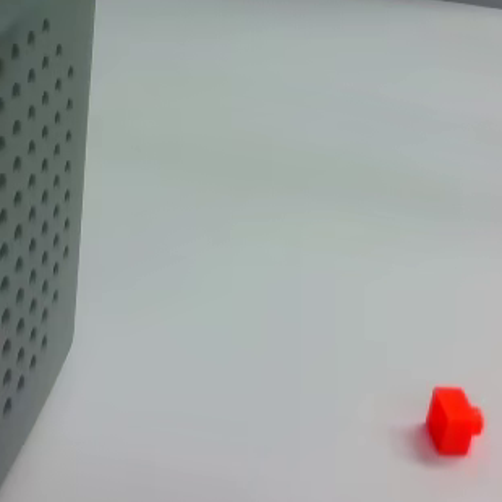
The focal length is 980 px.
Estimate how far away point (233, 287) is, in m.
0.400
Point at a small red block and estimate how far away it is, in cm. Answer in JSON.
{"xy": [454, 420], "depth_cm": 31.4}
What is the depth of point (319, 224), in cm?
44.8
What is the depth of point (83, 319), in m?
0.375
